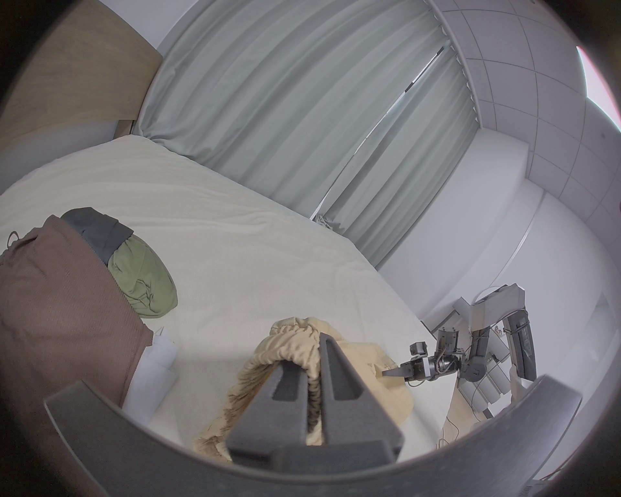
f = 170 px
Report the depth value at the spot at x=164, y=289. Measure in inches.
8.0
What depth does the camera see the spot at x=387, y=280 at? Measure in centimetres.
214.6
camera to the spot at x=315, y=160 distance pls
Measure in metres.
1.132
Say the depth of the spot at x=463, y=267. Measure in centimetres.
161.9
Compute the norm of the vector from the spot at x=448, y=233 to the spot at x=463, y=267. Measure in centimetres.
46.6
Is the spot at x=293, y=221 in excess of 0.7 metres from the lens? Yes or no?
yes
